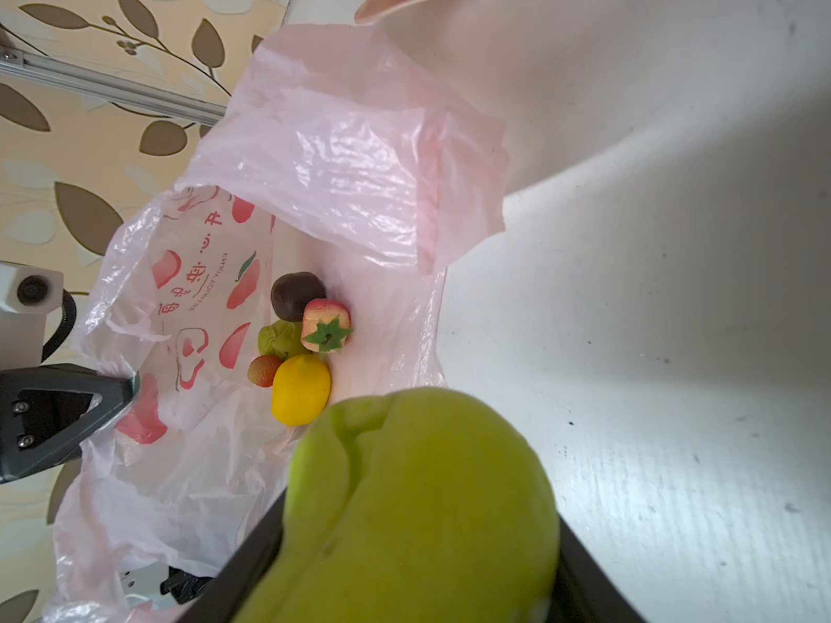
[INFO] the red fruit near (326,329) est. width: 47 millimetres
